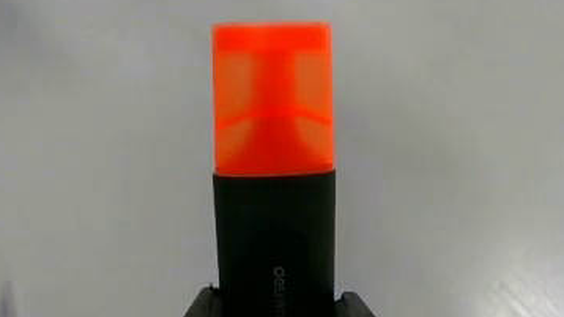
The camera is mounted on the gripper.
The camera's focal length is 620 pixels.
Input: How wide should I open the fingers to get around the orange cap?
A: 1.0 in
B: 2.0 in
C: 0.5 in
Output: A
